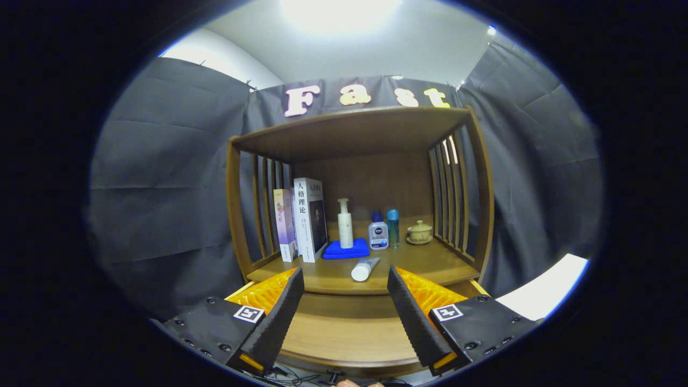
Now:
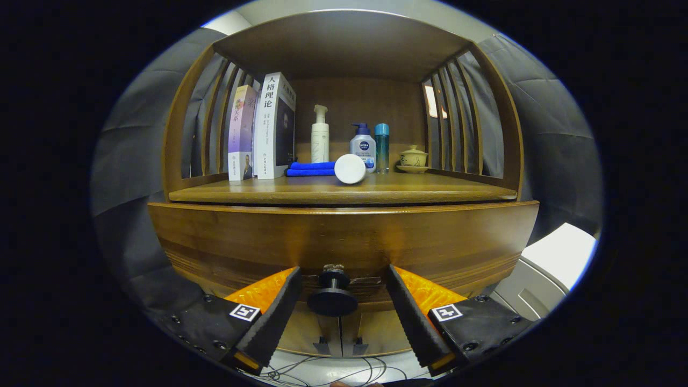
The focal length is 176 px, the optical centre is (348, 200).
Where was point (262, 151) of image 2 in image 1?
[304, 245]
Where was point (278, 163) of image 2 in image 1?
[316, 249]
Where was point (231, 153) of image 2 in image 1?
[282, 244]
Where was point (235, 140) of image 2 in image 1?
[283, 236]
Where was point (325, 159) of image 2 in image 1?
[350, 243]
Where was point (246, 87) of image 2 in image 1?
[281, 191]
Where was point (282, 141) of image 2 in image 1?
[317, 231]
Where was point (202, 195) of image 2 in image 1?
hidden
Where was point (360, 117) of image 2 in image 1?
[377, 192]
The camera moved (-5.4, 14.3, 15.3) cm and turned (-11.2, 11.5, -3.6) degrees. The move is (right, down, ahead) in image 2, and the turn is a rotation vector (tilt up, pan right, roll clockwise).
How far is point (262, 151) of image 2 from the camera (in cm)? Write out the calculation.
In image 1: (304, 245)
Lens distortion: too large to triangulate
Estimated depth ≈ 29.1 cm
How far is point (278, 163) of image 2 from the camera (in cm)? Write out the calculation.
In image 1: (316, 249)
Lens distortion: too large to triangulate
Estimated depth ≈ 32.5 cm
